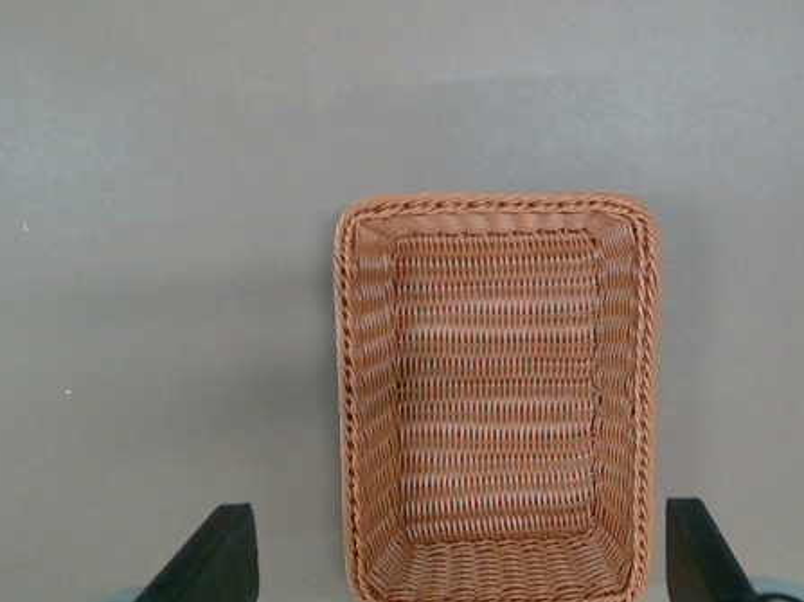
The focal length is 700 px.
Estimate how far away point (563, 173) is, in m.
0.578
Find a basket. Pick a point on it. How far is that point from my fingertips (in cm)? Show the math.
Where the fingertips would meet: pixel (462, 513), depth ≈ 16.4 cm
Basket: pixel (497, 311), depth ≈ 59.0 cm
Ahead = object depth − fingertip depth = 59.0 − 16.4 = 42.6 cm
Right of the fingertips ≈ 0.2 cm
Down from the fingertips ≈ -1.6 cm
Distance = √(ahead² + right² + down²) = √(42.6² + 0.2² + (-1.6)²) = 42.6 cm
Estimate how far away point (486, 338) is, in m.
0.593
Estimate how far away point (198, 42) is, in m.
0.565
